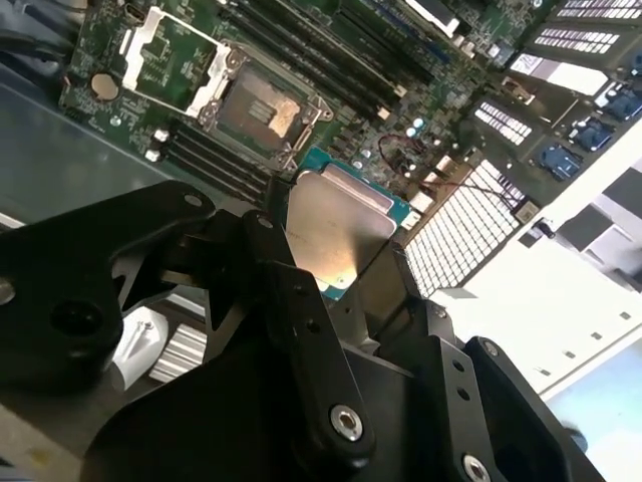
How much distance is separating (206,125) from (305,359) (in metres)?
0.301

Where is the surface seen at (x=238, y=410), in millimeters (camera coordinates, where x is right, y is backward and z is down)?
(-14, -65, 28)

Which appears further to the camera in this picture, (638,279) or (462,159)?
(638,279)

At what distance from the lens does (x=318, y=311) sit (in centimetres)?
8.3

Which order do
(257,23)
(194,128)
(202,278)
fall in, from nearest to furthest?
(202,278) < (257,23) < (194,128)

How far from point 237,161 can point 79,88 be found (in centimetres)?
13.7

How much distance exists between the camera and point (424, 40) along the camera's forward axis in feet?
0.976

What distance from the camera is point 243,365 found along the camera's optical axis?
2.90 inches

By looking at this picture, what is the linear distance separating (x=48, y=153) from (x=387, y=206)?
0.273 meters

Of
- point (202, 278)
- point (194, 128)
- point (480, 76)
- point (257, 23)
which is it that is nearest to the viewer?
point (202, 278)

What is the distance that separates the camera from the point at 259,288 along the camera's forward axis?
87mm

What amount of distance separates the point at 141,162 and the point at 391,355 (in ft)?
1.004

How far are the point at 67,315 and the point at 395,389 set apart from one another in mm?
63

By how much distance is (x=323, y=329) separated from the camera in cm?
7.9

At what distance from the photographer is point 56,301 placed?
0.202 ft

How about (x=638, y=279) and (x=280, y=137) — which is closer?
(x=280, y=137)

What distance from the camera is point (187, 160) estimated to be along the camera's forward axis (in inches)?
13.69

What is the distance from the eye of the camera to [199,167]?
35.2cm

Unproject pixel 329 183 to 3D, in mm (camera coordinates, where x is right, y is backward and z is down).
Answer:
(3, -137, -20)

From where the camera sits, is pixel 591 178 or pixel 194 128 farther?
pixel 194 128

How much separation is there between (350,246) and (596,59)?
0.630ft

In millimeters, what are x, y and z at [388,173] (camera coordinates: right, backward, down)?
(61, -354, -60)

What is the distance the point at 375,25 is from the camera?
0.294 m
